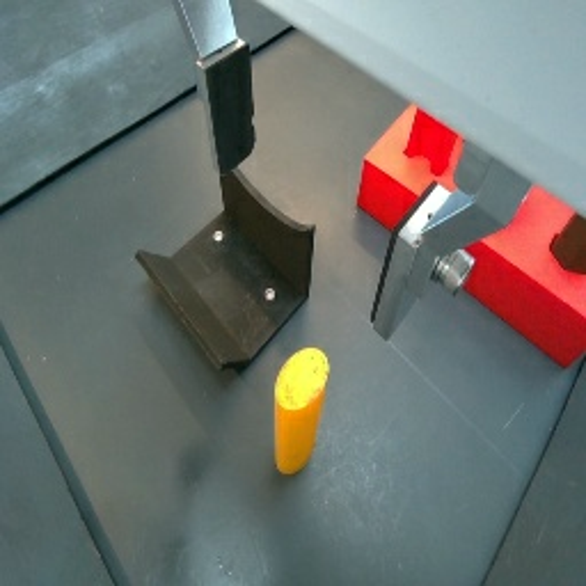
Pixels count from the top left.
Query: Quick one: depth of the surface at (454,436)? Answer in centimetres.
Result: roughly 28.8 cm
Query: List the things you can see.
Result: I can see two gripper fingers, a black bracket with screws, a yellow peg, and a red block with cutouts on a dark grey surface.
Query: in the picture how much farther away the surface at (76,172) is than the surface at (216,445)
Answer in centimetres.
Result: roughly 13.5 cm
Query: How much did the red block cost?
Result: I can't tell the red block's price from the photo.
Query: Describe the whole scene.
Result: A robot gripper with two metal fingers reaches over a dark grey surface. A yellow peg stands on the surface near a black bracket held down by screws, and a red block with cutouts sits off to the right.
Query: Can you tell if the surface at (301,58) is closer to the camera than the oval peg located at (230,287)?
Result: nope
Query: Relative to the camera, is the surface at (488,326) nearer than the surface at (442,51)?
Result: nope
